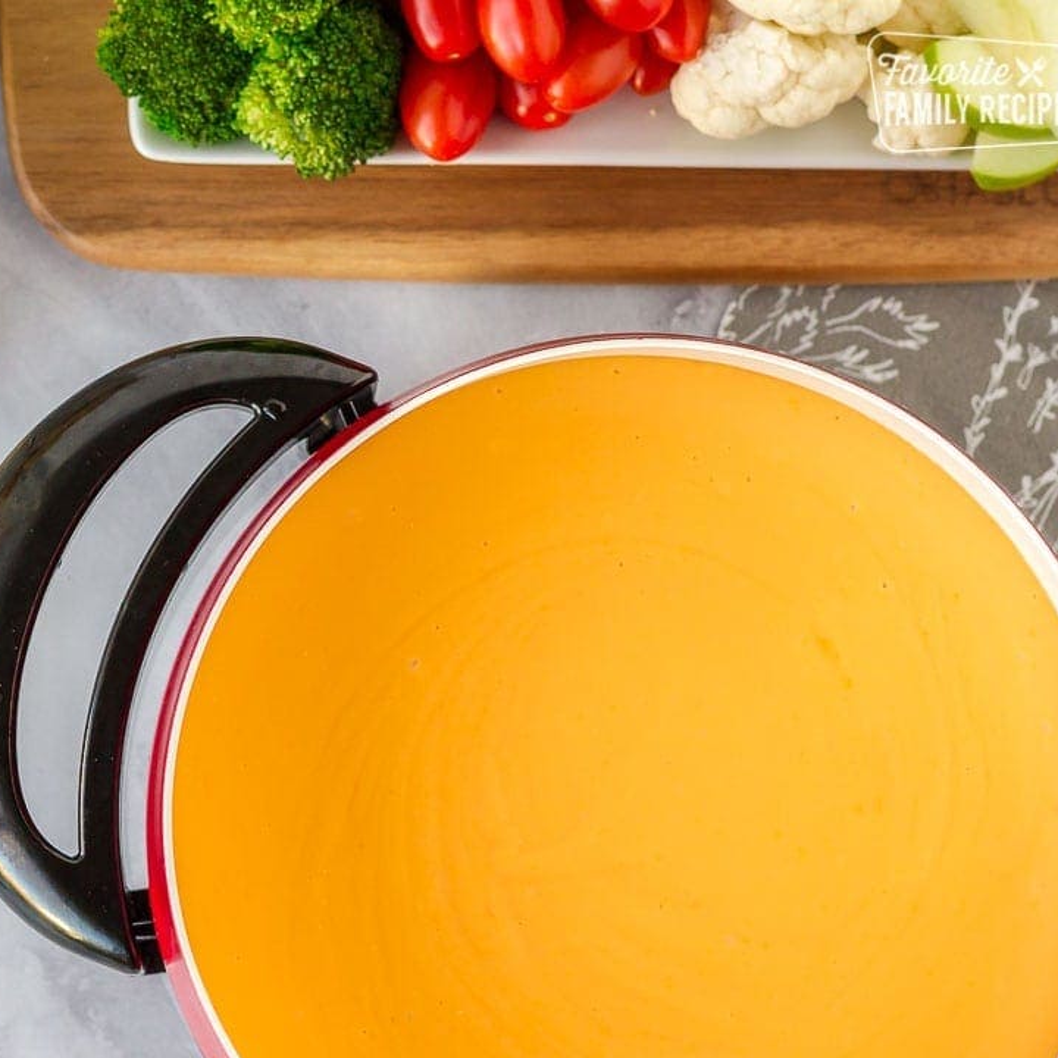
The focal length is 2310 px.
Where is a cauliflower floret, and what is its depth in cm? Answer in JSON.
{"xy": [767, 80], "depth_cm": 52.0}
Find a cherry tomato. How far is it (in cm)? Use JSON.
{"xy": [445, 103], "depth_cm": 52.7}
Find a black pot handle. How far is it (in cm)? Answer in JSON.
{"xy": [21, 582], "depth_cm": 50.1}
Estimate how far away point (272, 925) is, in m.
0.515
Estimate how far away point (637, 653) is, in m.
0.516
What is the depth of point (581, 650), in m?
0.516
